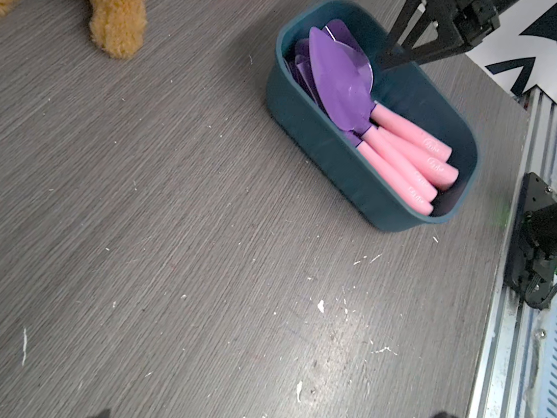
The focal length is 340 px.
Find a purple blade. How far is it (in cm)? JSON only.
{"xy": [344, 93], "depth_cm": 37.9}
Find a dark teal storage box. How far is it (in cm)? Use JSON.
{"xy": [405, 91], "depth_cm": 42.1}
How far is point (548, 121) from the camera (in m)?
0.594
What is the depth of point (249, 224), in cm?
33.0
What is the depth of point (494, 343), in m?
0.396
